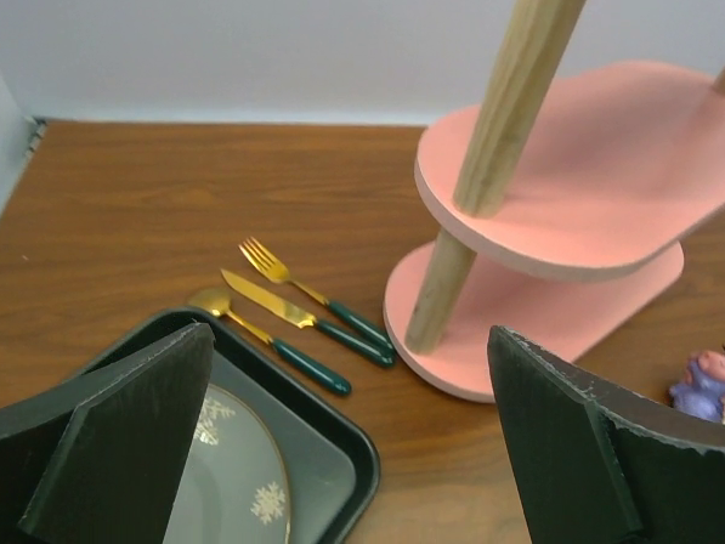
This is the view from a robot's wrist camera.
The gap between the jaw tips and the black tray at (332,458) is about 10.2 inches.
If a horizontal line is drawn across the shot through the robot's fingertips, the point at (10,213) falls above it.
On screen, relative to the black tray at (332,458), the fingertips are higher.
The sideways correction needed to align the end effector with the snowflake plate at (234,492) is 3.6 inches left.
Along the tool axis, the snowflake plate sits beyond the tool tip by 0.7 inches.
